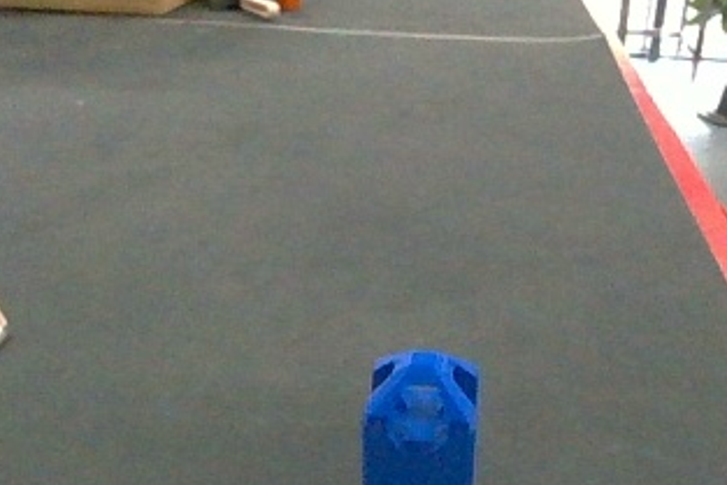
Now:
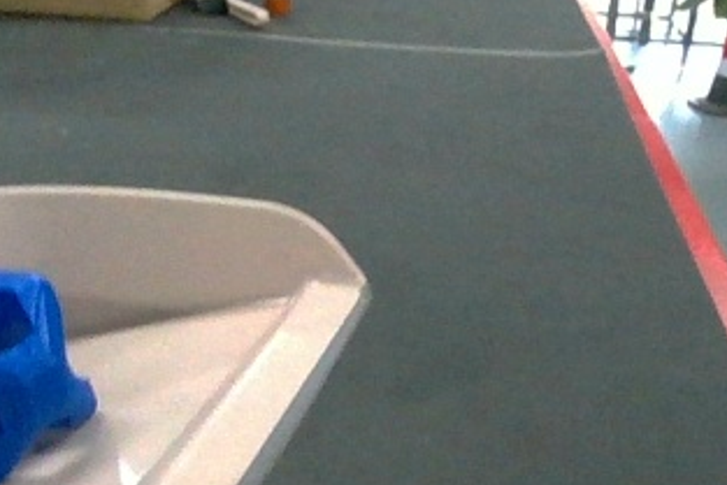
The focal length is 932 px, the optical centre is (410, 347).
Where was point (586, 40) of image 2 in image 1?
[589, 28]
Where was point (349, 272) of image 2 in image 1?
moved
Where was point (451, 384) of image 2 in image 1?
[445, 299]
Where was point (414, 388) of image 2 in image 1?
[409, 302]
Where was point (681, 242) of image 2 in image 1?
[674, 189]
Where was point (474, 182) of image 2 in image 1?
[474, 141]
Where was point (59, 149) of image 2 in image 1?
[74, 116]
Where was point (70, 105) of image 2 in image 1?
[86, 81]
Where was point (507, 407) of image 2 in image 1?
[498, 317]
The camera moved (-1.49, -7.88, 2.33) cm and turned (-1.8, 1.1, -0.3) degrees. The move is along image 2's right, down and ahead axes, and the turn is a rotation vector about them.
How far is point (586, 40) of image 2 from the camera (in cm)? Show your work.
In image 1: (589, 28)
Lens distortion: small
Without the rotation = (589, 28) rotated by (1.8, -1.1, 0.3) degrees = (574, -3)
Disparity in y = -3 − 40 = -43 px
Pixels from centre = -3 − 347 = -350 px
Depth = (focal length × move down − pixels from centre × move ahead) / disparity = (932 × (-7.88) − (-350) × 2.33) / (-43) = (-7344.16 − (-815.5)) / (-43) = -6528.66 / (-43) = 151.8 cm
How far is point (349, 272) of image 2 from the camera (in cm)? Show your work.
In image 1: it moved, so can't triangulate
Estimated depth ≈ 31.1 cm
